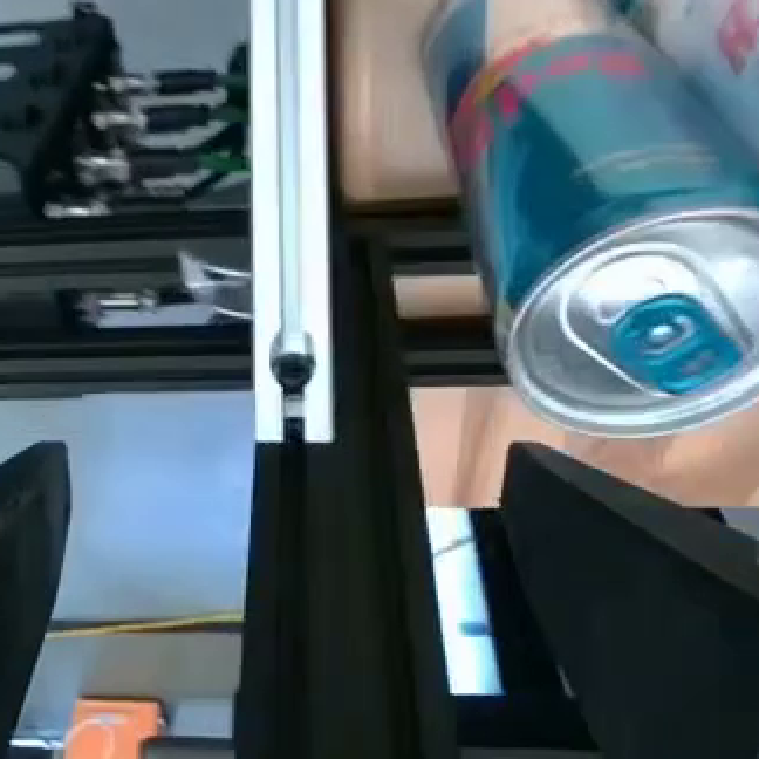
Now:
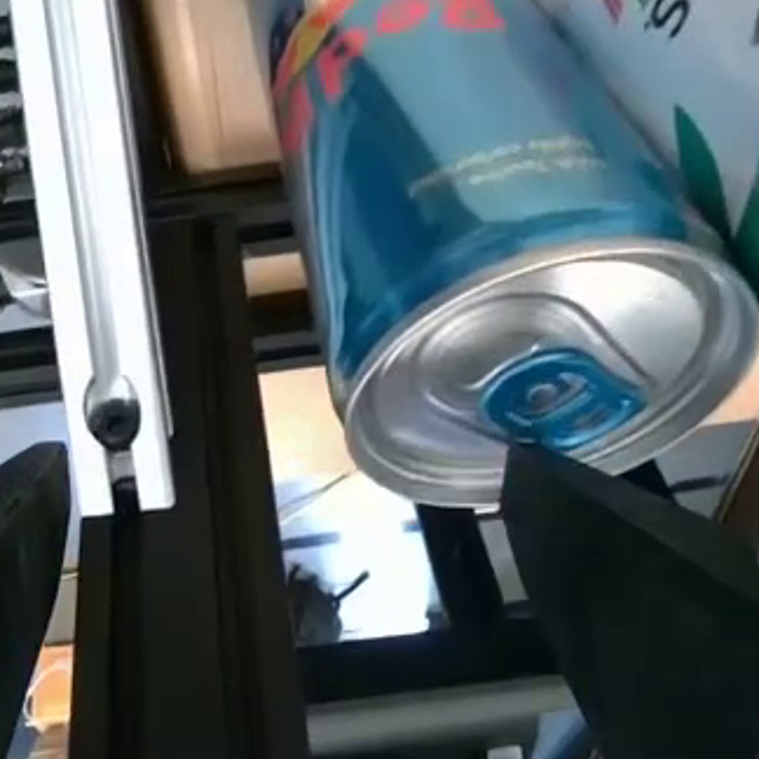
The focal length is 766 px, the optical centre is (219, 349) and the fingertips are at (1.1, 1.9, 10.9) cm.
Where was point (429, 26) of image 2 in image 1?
[585, 72]
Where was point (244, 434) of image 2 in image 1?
[396, 418]
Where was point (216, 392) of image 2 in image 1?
[370, 369]
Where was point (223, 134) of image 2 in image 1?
[379, 175]
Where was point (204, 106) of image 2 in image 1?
[369, 150]
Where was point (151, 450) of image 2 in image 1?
[320, 395]
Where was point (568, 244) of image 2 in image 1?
[683, 206]
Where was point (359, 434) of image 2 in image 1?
[517, 355]
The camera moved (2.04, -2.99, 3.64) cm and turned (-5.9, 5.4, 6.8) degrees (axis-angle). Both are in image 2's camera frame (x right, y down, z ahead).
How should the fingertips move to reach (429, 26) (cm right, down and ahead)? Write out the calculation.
Same point in image 1: (585, 72)
Lens distortion: small
Without the rotation = (585, 72) rotated by (5.9, -5.4, -6.8) degrees = (475, -46)
Shift in y = -46 - 26 = -72 px
Pixels from centre = -46 - 349 = -395 px
Depth = (focal length · move down - pixels from centre · move ahead) / shift = (766 · (-2.99) - (-395) · 3.64) / (-72) = (-2290.34 - (-1437.8)) / (-72) = -852.54 / (-72) = 11.8 cm
Right of the camera = (x - centre x) · depth / focal length = (429 - 219) · 11.8 / 766 = 3.2 cm
Down from the camera = (y - centre y) · depth / focal length = (26 - 349) · 11.8 / 766 = -5.0 cm
Offset = (right, down, depth) - fingertips = (3.2, -5.0, 11.8) - (1.1, 1.9, 10.9) = (2.1, -6.9, 0.9) cm
Would closing now pinch that exact spot? no
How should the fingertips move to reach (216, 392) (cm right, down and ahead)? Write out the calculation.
Same point in image 1: (370, 369)
Lens distortion: small
Without the rotation = (370, 369) rotated by (5.9, -5.4, -6.8) degrees = (293, 277)
Shift in y = 277 - 392 = -115 px
Pixels from centre = 277 - 349 = -72 px
Depth = (focal length · move down - pixels from centre · move ahead) / shift = (766 · (-2.99) - (-72) · 3.64) / (-115) = (-2290.34 - (-262.08)) / (-115) = -2028.26 / (-115) = 17.6 cm
Right of the camera = (x - centre x) · depth / focal length = (216 - 219) · 17.6 / 766 = -0.1 cm
Down from the camera = (y - centre y) · depth / focal length = (392 - 349) · 17.6 / 766 = 1.0 cm
Offset = (right, down, depth) - fingertips = (-0.1, 1.0, 17.6) - (1.1, 1.9, 10.9) = (-1.2, -0.9, 6.7) cm
Would closing now pinch that exact spot? no
